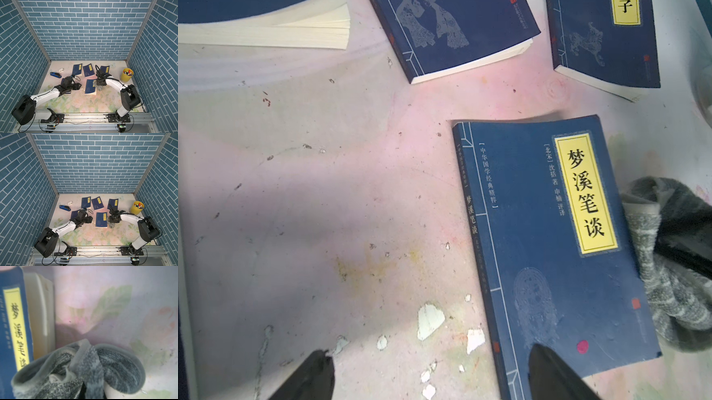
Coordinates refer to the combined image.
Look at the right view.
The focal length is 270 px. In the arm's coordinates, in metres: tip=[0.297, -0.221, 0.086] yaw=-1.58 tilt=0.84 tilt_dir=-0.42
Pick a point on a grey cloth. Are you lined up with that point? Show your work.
Grey cloth: at (674, 294)
Going straight down, the gripper lands at: (380, 323)
Error right in the picture ≈ 0.225 m
Error up in the picture ≈ 0.013 m
Picture right, in the arm's axes = (cos(yaw), sin(yaw)) = (cos(-1.58), sin(-1.58)) = (-0.009, -1.000)
Picture up, in the arm's axes = (-sin(yaw), cos(yaw)) = (1.000, -0.009)
Move = error right × picture right + error up × picture up = 0.225 × (-0.009, -1.000) + 0.013 × (1.000, -0.009) = (0.011, -0.225) m
New position = tip + move = (0.297, -0.221) + (0.011, -0.225) = (0.308, -0.446) m
Length of the move = √(0.011² + (-0.225)²) = 0.225 m
Lined up (within 0.02 m)? 0.225 ≥ 0.02, so no
